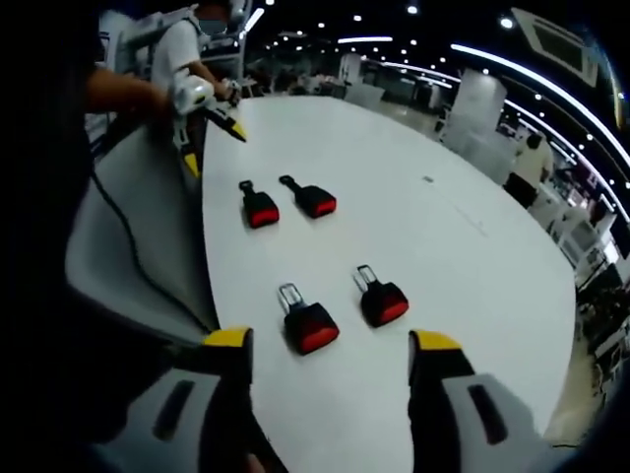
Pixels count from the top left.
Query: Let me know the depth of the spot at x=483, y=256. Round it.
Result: 35 cm.
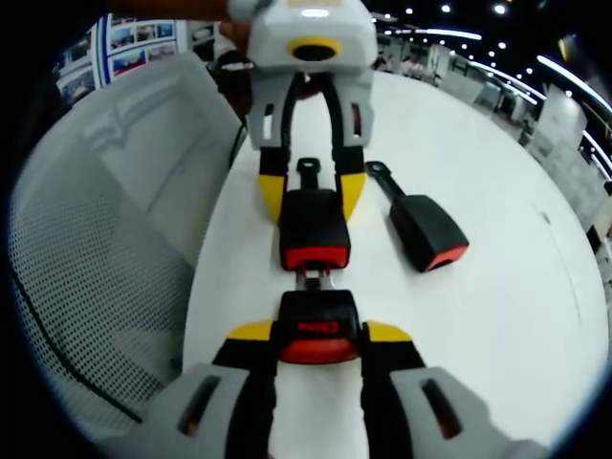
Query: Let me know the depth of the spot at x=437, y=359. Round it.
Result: 11 cm.
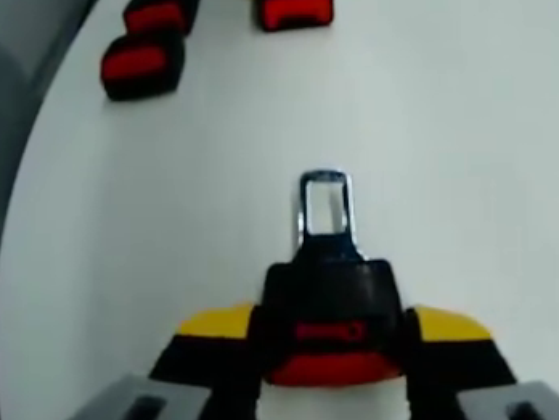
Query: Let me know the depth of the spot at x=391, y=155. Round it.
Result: 16 cm.
